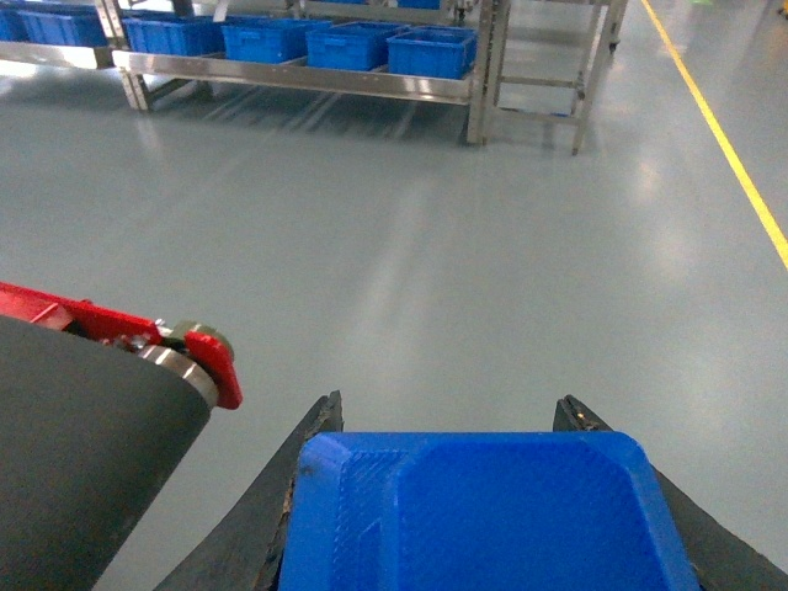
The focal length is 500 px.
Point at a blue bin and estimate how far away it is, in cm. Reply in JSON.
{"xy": [272, 40], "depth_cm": 242.8}
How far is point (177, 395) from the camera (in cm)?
43.5
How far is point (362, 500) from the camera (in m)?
0.061
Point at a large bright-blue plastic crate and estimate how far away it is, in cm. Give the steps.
Position in the image: (400, 511)
Endpoints: (293, 511), (669, 511)
Span in the image = 669 - 293 = 376 px
Real span ≈ 4.7 cm
Distance = focal length * real span / span in the image = 500 * 4.7 / 376 = 6.2 cm
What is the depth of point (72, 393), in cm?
38.8
